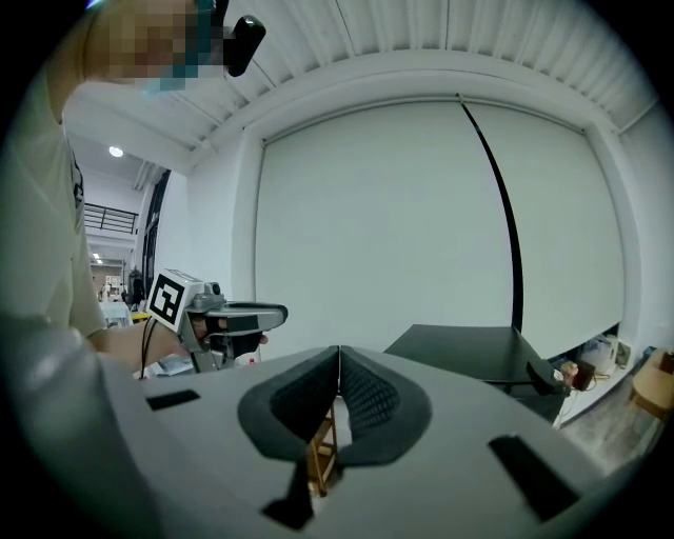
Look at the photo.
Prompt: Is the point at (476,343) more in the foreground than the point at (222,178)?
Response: Yep.

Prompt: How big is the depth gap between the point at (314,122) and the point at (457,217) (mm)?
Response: Roughly 297 mm farther from the camera.

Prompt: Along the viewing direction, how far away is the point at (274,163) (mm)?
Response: The camera is 1172 mm from the point at (274,163).

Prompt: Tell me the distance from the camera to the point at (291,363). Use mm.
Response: 77 mm or so.

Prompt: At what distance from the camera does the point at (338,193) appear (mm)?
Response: Estimated at 981 mm.

